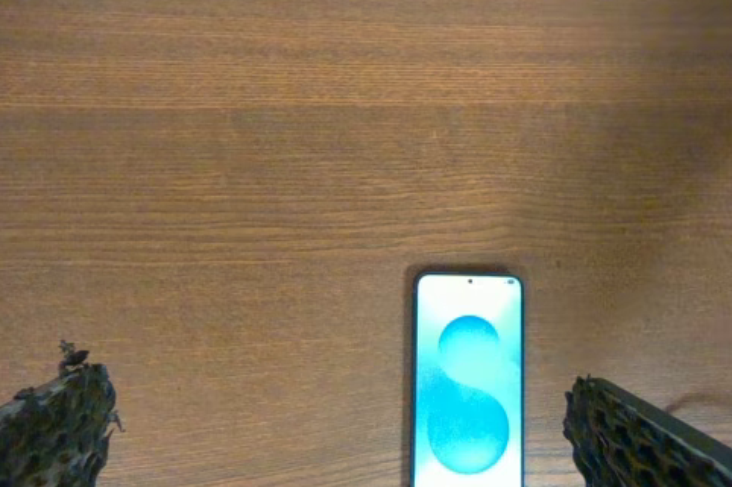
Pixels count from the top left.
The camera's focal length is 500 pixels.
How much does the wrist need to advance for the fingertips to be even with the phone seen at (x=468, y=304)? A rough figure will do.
20cm.
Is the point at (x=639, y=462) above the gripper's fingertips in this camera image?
No.
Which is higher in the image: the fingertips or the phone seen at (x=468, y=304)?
The phone seen at (x=468, y=304).
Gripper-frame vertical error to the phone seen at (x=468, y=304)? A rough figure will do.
12cm down.
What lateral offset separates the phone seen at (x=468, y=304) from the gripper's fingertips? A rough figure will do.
8cm to the right.
